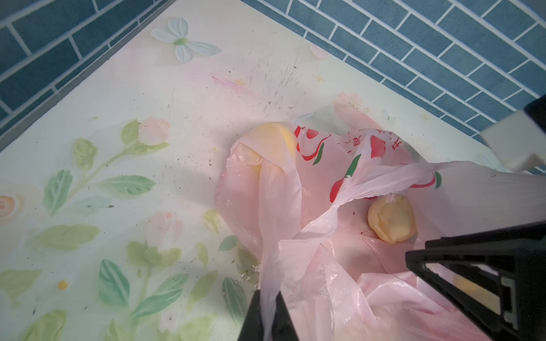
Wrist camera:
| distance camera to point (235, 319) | 8.4 in |
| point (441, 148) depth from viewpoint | 19.4 in |
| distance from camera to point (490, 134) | 22.8 in |
